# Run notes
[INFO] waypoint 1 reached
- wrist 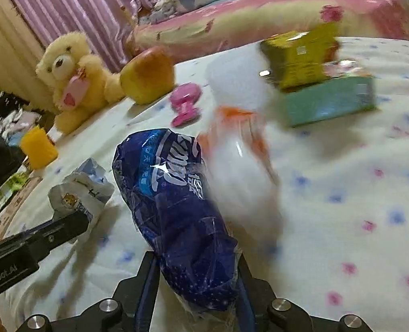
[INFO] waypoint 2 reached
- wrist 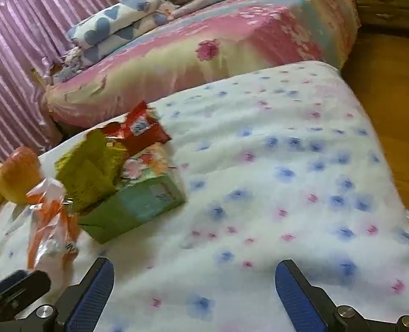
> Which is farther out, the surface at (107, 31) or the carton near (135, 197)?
the surface at (107, 31)
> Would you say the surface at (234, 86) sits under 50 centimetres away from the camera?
yes
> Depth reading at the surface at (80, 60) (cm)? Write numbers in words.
one hundred fifty-eight centimetres
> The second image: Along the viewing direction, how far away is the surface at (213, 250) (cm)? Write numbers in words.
fourteen centimetres
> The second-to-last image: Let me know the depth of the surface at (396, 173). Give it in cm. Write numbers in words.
twelve centimetres
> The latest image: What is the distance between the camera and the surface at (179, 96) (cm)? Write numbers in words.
thirty-four centimetres
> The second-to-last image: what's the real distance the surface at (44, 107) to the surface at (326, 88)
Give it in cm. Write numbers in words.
one hundred seventy-two centimetres
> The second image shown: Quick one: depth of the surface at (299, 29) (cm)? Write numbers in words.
sixty-five centimetres
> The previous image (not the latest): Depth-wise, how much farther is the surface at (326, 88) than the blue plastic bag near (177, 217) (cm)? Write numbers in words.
seven centimetres
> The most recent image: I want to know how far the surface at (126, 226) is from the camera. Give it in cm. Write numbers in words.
eighteen centimetres
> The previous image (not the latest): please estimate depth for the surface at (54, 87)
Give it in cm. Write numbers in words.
forty-six centimetres
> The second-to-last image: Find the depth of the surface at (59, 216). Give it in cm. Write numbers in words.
seventeen centimetres
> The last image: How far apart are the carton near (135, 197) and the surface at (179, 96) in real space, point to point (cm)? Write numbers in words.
twenty centimetres
